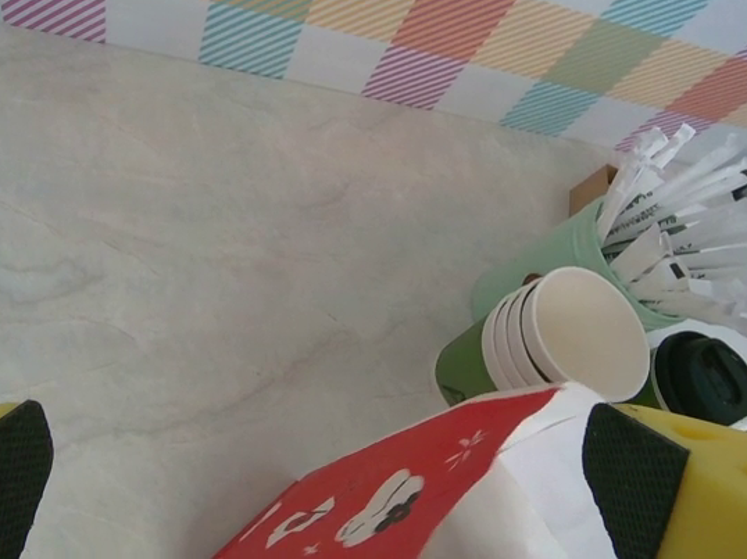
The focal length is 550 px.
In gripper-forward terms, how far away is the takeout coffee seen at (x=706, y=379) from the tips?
Around 24.5 cm.
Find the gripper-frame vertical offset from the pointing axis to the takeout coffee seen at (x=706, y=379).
Down: 20.7 cm.
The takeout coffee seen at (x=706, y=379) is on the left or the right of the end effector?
Right.
